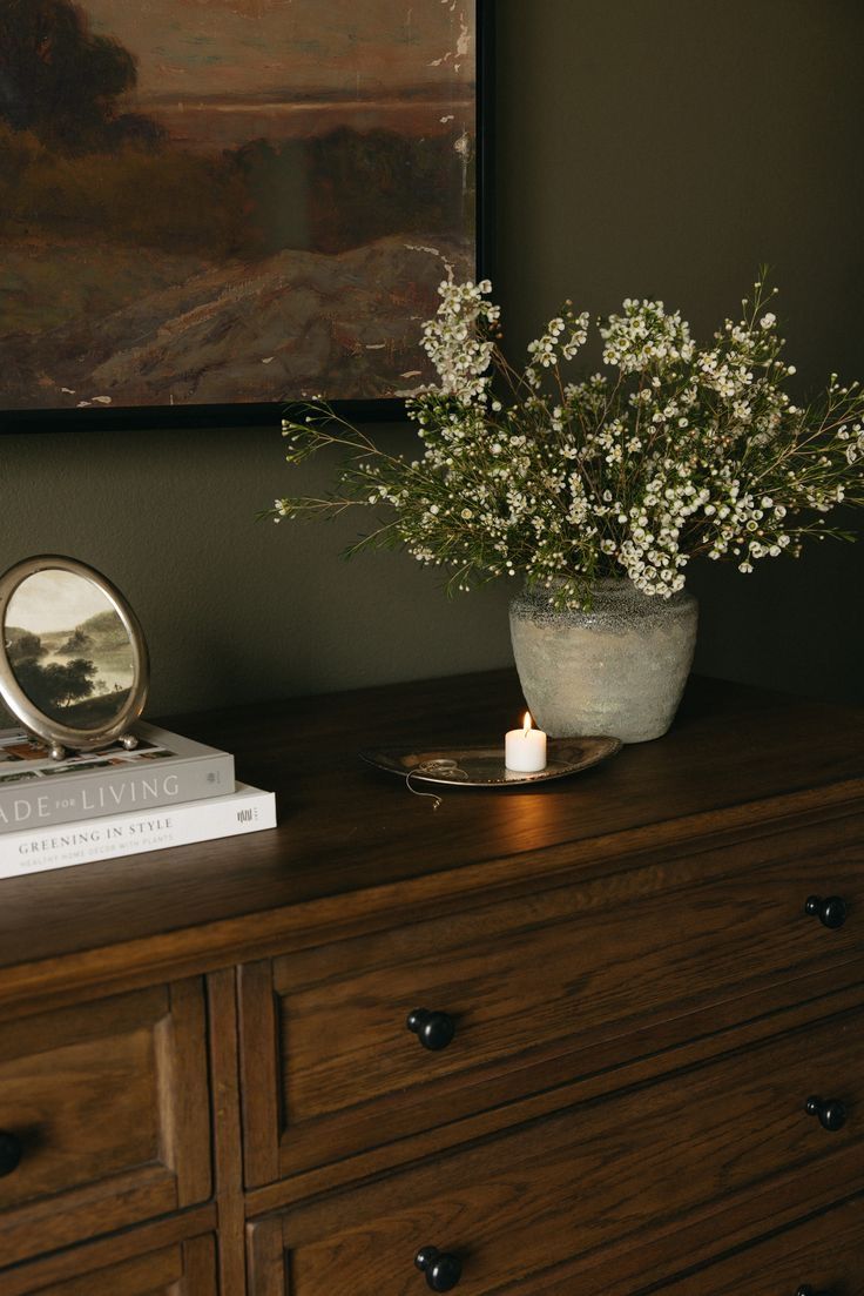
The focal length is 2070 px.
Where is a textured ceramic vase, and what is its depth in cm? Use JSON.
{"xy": [605, 662], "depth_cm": 212.2}
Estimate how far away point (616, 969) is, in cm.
193.8
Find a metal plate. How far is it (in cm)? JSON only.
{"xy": [490, 763], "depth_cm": 204.6}
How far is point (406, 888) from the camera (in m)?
1.76
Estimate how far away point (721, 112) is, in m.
2.61
